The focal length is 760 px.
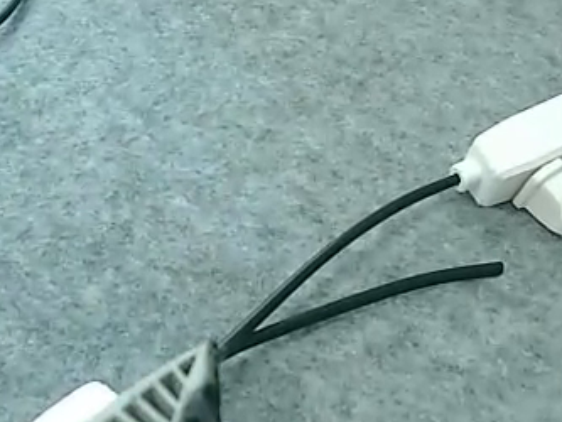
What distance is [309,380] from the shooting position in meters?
0.23

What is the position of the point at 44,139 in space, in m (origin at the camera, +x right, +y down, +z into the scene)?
(-0.087, -0.026, 0.284)

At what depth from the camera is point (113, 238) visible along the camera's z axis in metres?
0.26

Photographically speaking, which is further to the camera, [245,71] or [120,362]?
[245,71]

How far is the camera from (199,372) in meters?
0.11

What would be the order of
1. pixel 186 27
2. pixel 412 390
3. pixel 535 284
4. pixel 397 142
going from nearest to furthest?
pixel 412 390
pixel 535 284
pixel 397 142
pixel 186 27

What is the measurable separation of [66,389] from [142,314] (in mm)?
32

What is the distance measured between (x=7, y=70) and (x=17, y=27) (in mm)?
26

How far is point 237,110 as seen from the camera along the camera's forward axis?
29.9 centimetres

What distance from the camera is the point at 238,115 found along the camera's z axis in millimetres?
297

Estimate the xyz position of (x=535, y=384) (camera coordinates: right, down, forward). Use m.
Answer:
(0.078, 0.053, 0.230)

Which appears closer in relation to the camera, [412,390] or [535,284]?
[412,390]

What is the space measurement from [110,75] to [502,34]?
17.1 cm

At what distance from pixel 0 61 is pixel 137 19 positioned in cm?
5.9

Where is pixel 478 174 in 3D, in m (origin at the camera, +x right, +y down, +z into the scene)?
(0.069, -0.013, 0.263)

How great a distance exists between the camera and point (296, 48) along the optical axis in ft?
1.07

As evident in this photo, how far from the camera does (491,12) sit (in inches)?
13.73

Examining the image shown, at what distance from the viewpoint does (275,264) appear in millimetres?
254

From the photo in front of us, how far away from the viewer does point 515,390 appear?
0.750 feet

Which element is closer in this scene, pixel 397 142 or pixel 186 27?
pixel 397 142

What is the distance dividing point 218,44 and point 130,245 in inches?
4.29

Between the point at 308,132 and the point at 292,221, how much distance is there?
0.04 m

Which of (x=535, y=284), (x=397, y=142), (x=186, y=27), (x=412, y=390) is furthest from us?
(x=186, y=27)
